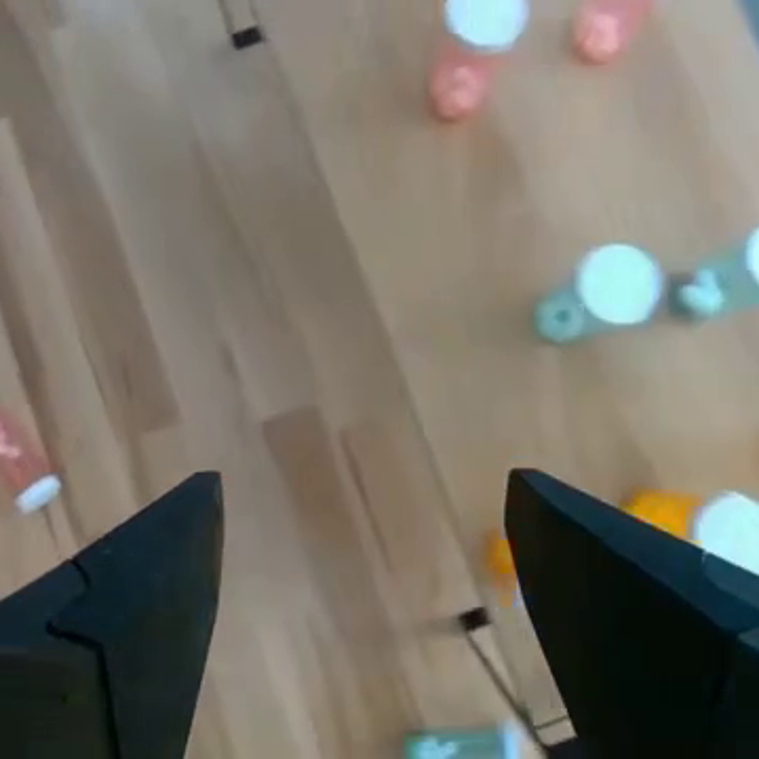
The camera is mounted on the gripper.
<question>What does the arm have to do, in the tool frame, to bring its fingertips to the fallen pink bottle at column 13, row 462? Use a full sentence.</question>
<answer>In the gripper frame, the offset from the fingertips to the fallen pink bottle at column 13, row 462 is 198 mm left, 143 mm down and 285 mm forward.</answer>
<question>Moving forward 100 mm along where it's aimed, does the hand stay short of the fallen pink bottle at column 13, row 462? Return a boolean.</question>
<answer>True</answer>
